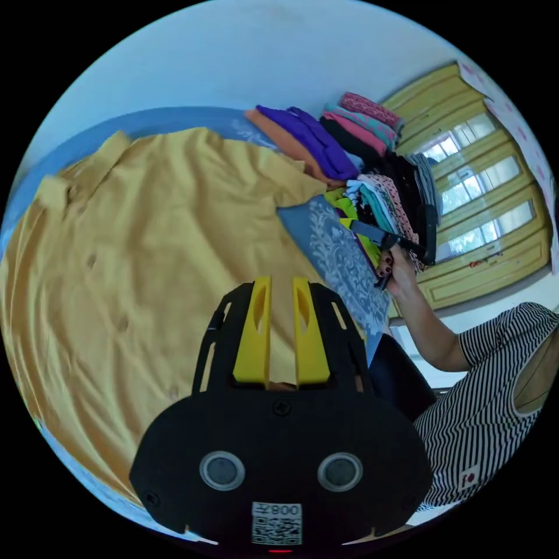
Q: In terms of distance to the camera, which is greater: point (x=342, y=255) or the yellow short-sleeve shirt at pixel (x=145, y=244)?
A: point (x=342, y=255)
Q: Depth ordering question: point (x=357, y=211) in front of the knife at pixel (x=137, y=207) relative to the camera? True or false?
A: I don't see the knife anywhere in the frame.
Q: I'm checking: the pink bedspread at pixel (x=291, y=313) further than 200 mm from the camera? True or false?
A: This image doesn't seem to have a pink bedspread in it.
